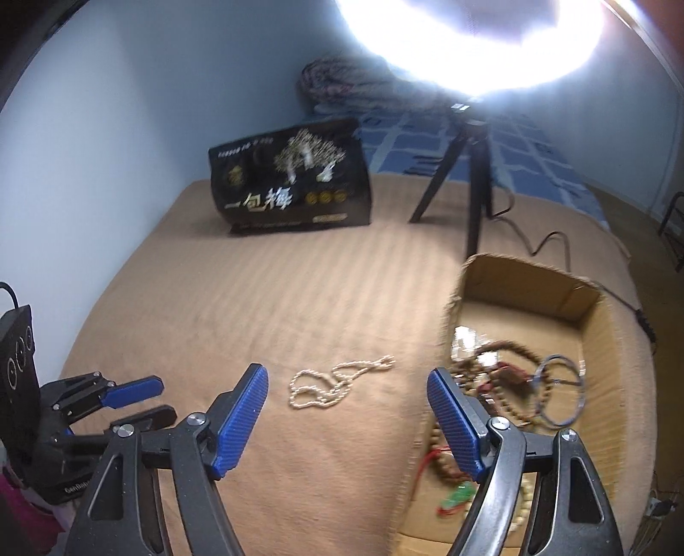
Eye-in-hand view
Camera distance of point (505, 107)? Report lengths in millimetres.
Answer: 896 mm or so.
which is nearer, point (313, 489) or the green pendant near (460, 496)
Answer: Going with the green pendant near (460, 496).
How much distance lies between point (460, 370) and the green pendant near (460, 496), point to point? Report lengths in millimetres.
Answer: About 111 mm apart.
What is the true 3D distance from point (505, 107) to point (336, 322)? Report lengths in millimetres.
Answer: It comes to 1444 mm.
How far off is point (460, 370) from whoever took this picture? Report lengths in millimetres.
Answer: I'd estimate 210 mm.
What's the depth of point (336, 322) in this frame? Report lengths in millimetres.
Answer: Its depth is about 277 mm.
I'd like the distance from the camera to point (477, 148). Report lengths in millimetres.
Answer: 221 mm or so.
